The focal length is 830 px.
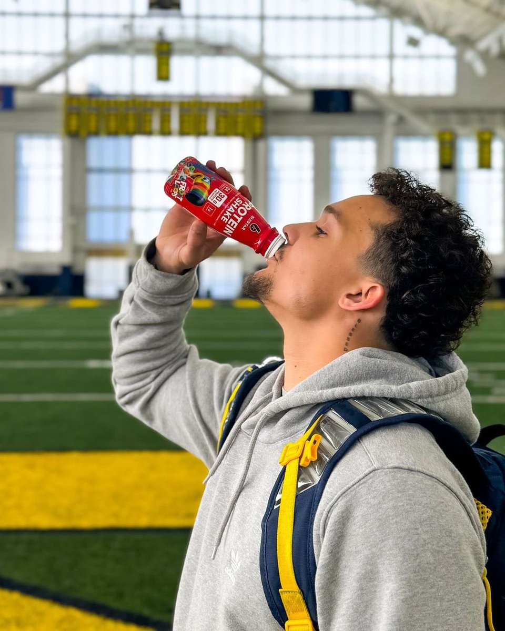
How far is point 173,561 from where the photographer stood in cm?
350

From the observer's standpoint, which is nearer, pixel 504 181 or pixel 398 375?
pixel 398 375

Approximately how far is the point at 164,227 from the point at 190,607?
3.11 ft

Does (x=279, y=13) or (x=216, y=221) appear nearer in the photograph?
(x=216, y=221)

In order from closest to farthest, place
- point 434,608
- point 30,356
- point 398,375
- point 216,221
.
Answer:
point 434,608, point 398,375, point 216,221, point 30,356

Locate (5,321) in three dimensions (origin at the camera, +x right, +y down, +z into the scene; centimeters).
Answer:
(-472, 12, 1593)

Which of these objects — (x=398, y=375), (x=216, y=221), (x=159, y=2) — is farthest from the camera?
(x=159, y=2)

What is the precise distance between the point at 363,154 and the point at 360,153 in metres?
0.12

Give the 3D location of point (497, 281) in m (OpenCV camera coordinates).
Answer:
(8.13, -1.14, 27.62)

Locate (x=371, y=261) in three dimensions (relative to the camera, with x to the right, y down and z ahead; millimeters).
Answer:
(227, -104, 1594)

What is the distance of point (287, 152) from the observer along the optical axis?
28.7 m

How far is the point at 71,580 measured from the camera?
3.25 m

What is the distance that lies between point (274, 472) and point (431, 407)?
0.97 feet

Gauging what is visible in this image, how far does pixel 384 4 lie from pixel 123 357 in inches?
1099

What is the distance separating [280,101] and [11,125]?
29.6 ft

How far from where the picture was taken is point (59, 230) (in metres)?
28.8

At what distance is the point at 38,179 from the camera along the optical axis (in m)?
28.5

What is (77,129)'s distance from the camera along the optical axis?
26750 mm

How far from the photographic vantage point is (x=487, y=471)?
1450mm

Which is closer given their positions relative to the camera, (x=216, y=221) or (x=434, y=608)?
(x=434, y=608)

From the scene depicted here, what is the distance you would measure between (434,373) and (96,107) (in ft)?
87.0

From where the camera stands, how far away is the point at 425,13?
25359mm

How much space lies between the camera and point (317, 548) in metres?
1.24
